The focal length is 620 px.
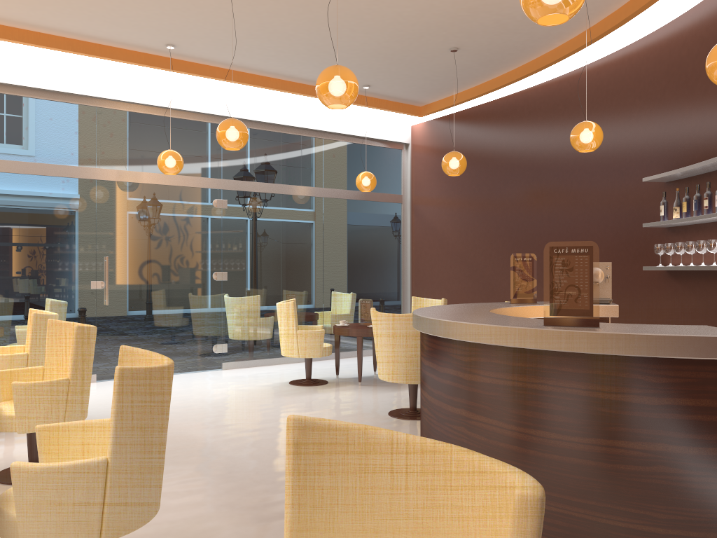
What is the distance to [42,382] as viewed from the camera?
394 cm

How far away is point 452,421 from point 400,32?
4.85 m

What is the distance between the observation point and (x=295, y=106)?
916 cm

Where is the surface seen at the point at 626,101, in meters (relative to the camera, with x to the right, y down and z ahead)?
(2.90, -1.81, 6.72)

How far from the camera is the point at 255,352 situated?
888 centimetres

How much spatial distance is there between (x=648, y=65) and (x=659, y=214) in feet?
5.11

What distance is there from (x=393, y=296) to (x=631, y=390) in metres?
7.59

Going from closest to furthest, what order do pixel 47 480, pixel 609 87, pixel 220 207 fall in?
pixel 47 480 → pixel 609 87 → pixel 220 207

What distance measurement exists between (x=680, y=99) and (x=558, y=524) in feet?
15.2

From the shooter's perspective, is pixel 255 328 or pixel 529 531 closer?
pixel 529 531

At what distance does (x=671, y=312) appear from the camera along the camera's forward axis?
6052 mm

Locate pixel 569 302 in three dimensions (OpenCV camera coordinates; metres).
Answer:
(1.03, 0.16, 3.03)

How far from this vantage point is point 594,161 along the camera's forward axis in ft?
23.6

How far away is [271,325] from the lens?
9.02m

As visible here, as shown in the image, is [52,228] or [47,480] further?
[52,228]

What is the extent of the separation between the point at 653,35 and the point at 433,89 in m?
3.31

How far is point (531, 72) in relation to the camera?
25.6ft

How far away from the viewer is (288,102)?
908 centimetres

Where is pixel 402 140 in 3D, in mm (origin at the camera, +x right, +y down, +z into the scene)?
(726, -2130, 10296)

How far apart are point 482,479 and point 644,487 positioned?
1.86 metres

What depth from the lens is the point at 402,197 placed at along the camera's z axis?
10.4m

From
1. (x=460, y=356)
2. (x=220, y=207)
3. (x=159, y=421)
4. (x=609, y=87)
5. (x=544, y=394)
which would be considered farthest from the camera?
(x=220, y=207)

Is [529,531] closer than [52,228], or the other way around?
[529,531]
